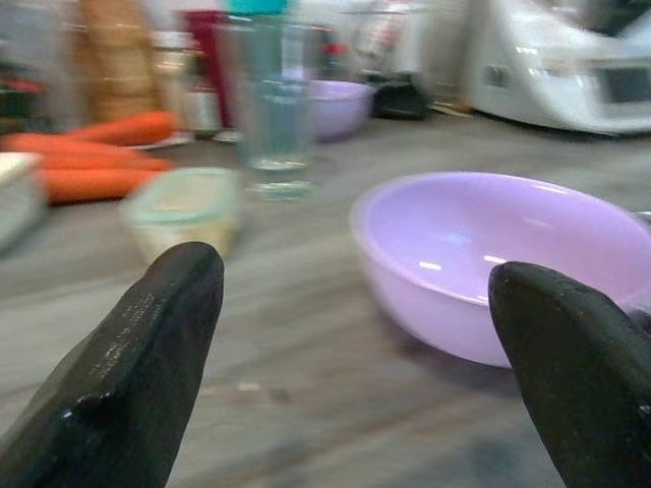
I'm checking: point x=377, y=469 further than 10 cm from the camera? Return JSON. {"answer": true}
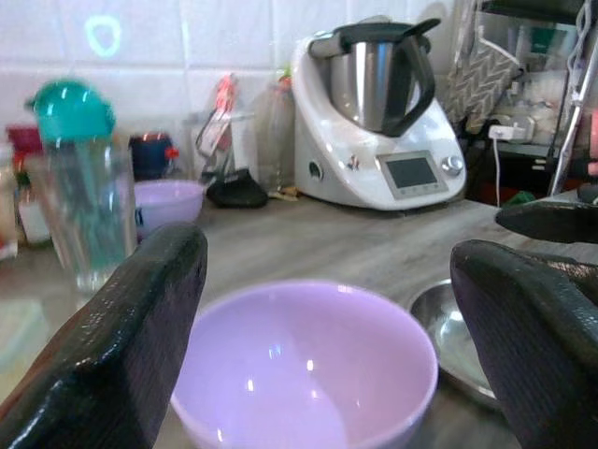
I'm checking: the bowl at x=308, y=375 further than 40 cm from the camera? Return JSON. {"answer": false}
